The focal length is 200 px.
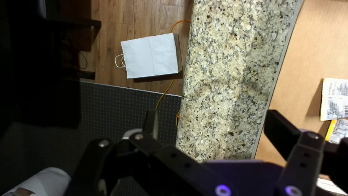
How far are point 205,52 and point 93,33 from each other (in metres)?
1.112

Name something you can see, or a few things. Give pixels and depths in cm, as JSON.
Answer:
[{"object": "white paper bag", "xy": [152, 55], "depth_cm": 118.3}]

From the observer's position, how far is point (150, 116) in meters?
0.142

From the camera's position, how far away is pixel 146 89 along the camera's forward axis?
1.361 metres

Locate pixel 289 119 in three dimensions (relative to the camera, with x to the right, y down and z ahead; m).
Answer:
(0.259, 0.049, 0.454)

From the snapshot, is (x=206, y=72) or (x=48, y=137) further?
(x=48, y=137)

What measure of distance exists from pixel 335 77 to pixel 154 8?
1049 mm

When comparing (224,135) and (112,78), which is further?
(112,78)

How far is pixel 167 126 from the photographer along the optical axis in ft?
4.606

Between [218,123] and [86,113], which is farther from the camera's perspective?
[86,113]

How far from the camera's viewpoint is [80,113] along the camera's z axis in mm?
1490

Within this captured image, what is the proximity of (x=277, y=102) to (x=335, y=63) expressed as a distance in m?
0.135

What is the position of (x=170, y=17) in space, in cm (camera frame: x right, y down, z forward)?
(-3.0, -48.7, 121.3)

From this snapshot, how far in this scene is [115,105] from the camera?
1422 mm

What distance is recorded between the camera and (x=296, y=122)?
45.3 cm

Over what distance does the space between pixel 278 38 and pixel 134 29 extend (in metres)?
1.026

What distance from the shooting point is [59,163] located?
1.657 metres

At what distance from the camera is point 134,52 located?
1.191 meters
